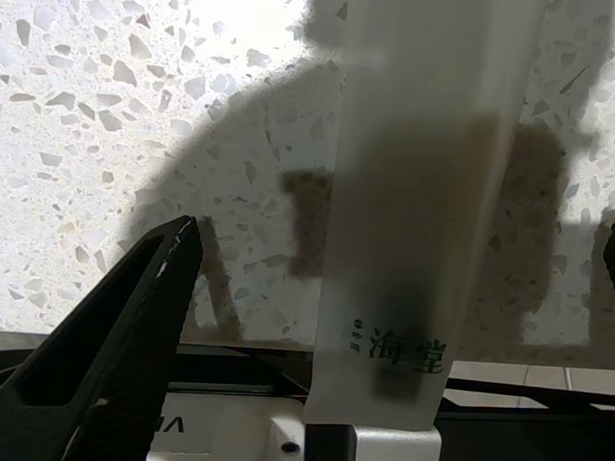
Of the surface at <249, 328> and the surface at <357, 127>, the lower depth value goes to the surface at <357, 127>.
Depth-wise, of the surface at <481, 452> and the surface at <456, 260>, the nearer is the surface at <456, 260>.
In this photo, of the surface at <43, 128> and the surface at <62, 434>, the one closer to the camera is the surface at <62, 434>.
